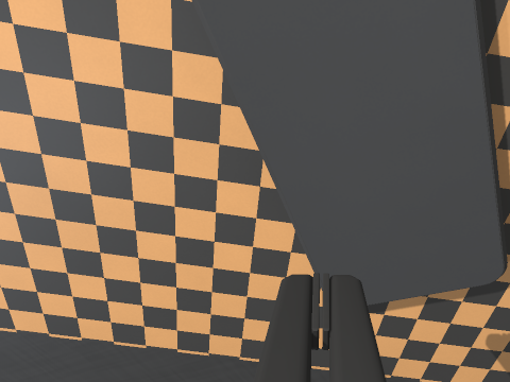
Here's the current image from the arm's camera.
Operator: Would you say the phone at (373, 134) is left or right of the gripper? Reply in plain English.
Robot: The side of the gripper that the phone at (373, 134) is on is the right.
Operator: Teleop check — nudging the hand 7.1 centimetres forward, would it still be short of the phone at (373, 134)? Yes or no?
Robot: No.
